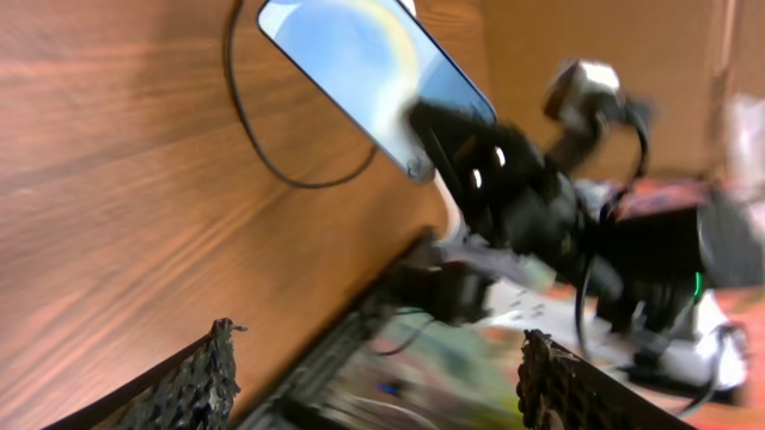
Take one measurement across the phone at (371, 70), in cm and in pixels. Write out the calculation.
Real size ≈ 7.2 cm
Edges: (338, 104), (418, 24)
Apparent size = sqrt((418 - 338)^2 + (104 - 24)^2) = 113 px
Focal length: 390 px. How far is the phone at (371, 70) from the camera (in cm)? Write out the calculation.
Depth = focal length * real size / apparent size = 390 * 7.2 / 113 = 24.8 cm
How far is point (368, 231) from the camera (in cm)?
58.9
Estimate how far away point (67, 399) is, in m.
0.295
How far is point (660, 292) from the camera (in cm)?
27.0
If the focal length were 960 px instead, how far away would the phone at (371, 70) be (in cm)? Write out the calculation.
Depth = focal length * real size / apparent size = 960 * 7.2 / 113 = 61.2 cm
